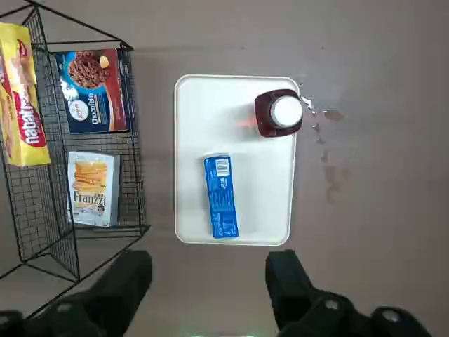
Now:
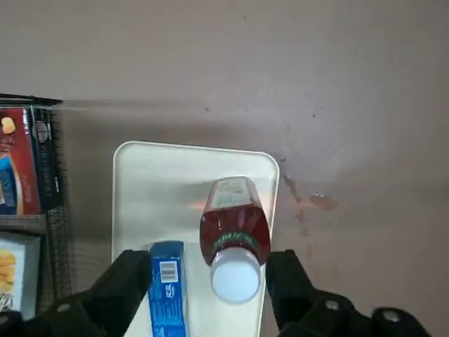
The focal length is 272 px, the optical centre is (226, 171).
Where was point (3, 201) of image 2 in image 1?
[99, 121]
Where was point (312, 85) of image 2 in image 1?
[321, 24]
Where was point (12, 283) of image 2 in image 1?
[104, 186]
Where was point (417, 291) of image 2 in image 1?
[409, 183]
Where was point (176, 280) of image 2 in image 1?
[228, 174]
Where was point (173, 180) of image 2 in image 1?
[219, 104]
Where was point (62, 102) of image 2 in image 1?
[133, 49]
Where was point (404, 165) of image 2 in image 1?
[394, 82]
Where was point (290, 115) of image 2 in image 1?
[305, 49]
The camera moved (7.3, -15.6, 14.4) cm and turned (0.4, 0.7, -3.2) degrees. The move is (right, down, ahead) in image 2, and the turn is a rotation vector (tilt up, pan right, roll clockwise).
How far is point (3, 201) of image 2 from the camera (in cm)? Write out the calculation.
Same point in image 1: (99, 121)
Lens distortion: small
Without the rotation = (99, 121) rotated by (-0.4, -0.7, 3.2) degrees = (98, 116)
Shift in x = 98 − 3 = 95 px
Pixels from centre = 98 − 226 = -128 px
Depth = (focal length × move right − pixels from centre × move ahead) / shift = (272 × 7.3 − (-128) × 14.4) / 95 = (1985.6 − (-1843.2)) / 95 = 3828.8 / 95 = 40.3 cm
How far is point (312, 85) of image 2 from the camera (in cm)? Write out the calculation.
Same point in image 1: (321, 24)
Lens distortion: small
Without the rotation = (321, 24) rotated by (-0.4, -0.7, 3.2) degrees = (325, 32)
Shift in y = 32 − 85 = -53 px
Pixels from centre = 32 − 171 = -139 px
Depth = (focal length × move down − pixels from centre × move ahead) / shift = (272 × (-15.6) − (-139) × 14.4) / (-53) = (-4243.2 − (-2001.6)) / (-53) = -2241.6 / (-53) = 42.3 cm
